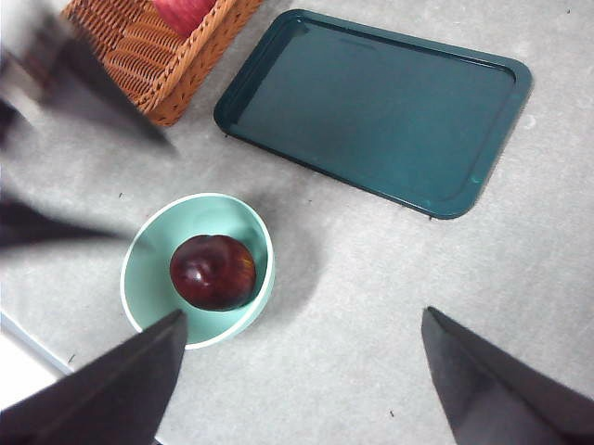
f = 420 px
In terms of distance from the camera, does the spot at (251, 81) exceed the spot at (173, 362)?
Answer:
Yes.
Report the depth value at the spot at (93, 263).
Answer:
0.40 meters.
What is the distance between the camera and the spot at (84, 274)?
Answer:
0.40 meters.
